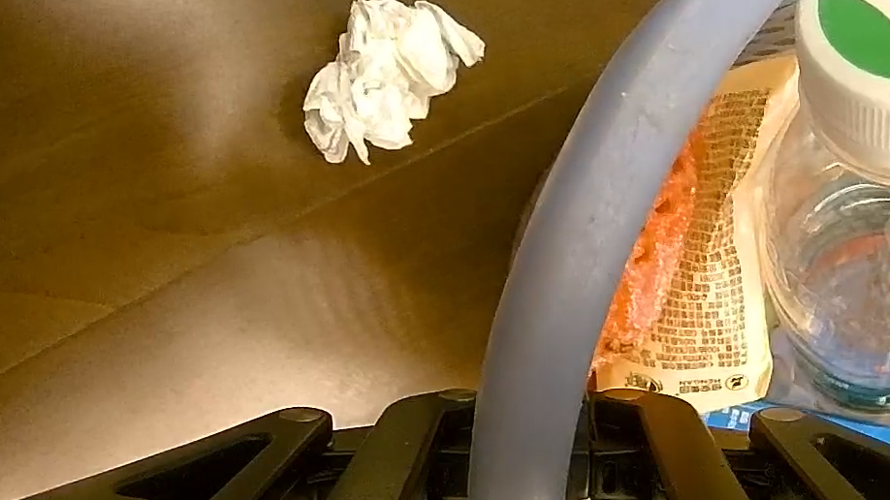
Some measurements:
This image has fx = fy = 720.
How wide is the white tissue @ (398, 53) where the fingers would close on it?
Roughly 3.9 cm
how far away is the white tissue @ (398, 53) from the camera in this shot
Roughly 23.8 cm
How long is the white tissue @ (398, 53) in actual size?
Roughly 6.3 cm
